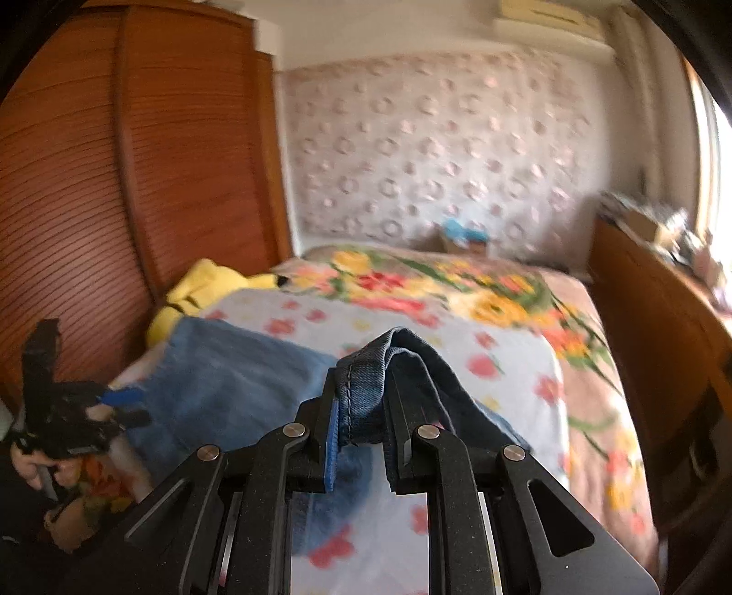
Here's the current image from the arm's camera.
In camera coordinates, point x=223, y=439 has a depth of 25.7 centimeters.
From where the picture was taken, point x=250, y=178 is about 117.3 centimeters away.
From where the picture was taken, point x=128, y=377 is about 36.7 centimeters away.
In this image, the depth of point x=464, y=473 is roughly 5.7 centimeters.
